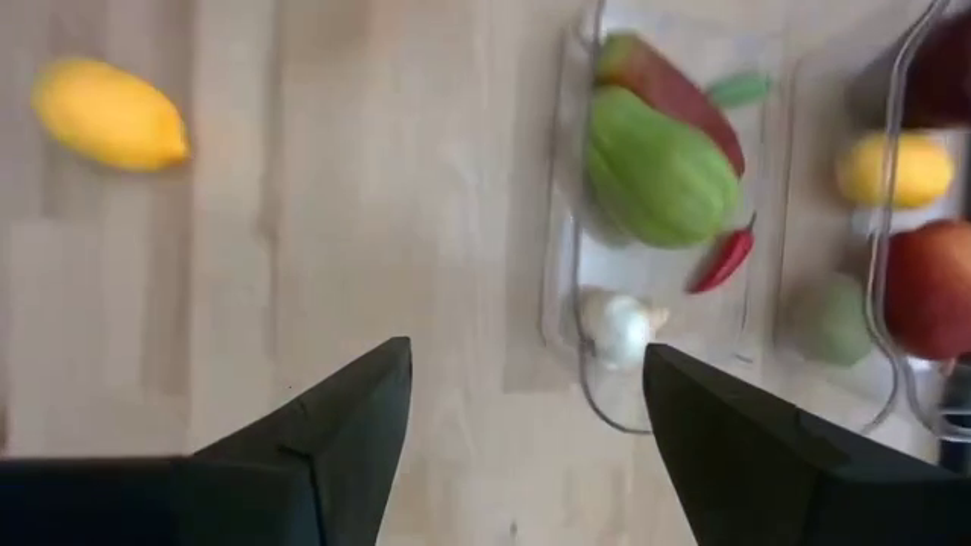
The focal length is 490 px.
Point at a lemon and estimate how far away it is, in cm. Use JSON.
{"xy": [109, 116], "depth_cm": 23.3}
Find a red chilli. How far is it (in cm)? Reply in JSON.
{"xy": [739, 241], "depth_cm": 33.6}
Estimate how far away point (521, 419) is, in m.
0.323
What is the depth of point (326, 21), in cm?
28.9
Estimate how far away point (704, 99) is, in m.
0.290
